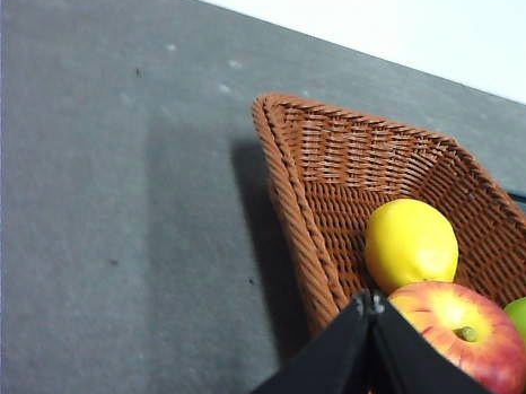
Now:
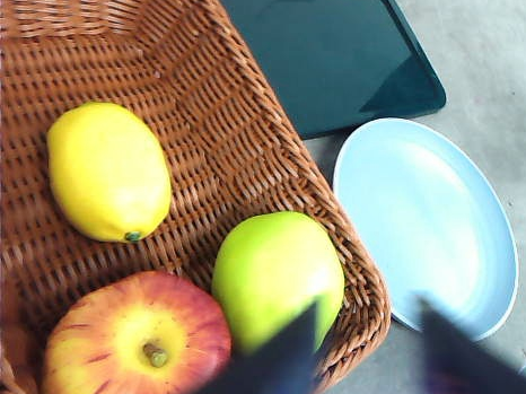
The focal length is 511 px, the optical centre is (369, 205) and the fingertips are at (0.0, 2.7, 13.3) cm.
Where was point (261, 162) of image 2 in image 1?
[524, 277]
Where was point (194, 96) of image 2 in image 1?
[462, 235]
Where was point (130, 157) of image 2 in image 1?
[433, 227]
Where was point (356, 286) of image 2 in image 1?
out of view
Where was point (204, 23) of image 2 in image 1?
[474, 183]
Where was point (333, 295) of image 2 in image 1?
out of view
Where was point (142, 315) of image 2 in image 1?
[453, 301]
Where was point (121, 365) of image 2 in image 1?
[440, 322]
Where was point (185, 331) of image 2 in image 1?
[490, 322]
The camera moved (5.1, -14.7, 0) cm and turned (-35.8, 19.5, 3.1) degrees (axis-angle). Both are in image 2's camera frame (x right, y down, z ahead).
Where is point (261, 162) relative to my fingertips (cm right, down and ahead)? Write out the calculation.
In image 1: (524, 277)
Lens distortion: small
With the camera's turn undone = (524, 277) rotated by (35.8, -19.5, -3.1) degrees = (342, -68)
Disparity in y = -68 - 162 = -230 px
Pixels from centre = -68 - 205 = -273 px
Depth = (focal length × move down - pixels from centre × move ahead) / disparity = (511 × (-14.7) - (-273) × 0) / (-230) = (-7511.7 - 0) / (-230) = -7511.7 / (-230) = 32.7 cm
Right of the camera = (x - centre x) × depth / focal length = (261 - 369) × 32.7 / 511 = -6.9 cm
Down from the camera = (y - centre y) × depth / focal length = (162 - 205) × 32.7 / 511 = -2.8 cm
From the fingertips = (right, down, depth) - fingertips = (-6.9, -2.8, 32.7) - (0.0, 2.7, 13.3) = (-6.9, -5.5, 19.4) cm
Between the fingers? no
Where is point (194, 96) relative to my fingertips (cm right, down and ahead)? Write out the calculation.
In image 1: (462, 235)
Lens distortion: small
With the camera's turn undone = (462, 235) rotated by (35.8, -19.5, -3.1) degrees = (272, -124)
Disparity in y = -124 - 96 = -220 px
Pixels from centre = -124 - 205 = -329 px
Depth = (focal length × move down - pixels from centre × move ahead) / disparity = (511 × (-14.7) - (-329) × 0) / (-220) = (-7511.7 - 0) / (-220) = -7511.7 / (-220) = 34.1 cm
Right of the camera = (x - centre x) × depth / focal length = (194 - 369) × 34.1 / 511 = -11.7 cm
Down from the camera = (y - centre y) × depth / focal length = (96 - 205) × 34.1 / 511 = -7.3 cm
From the fingertips = (right, down, depth) - fingertips = (-11.7, -7.3, 34.1) - (0.0, 2.7, 13.3) = (-11.7, -10.0, 20.8) cm
Between the fingers? no
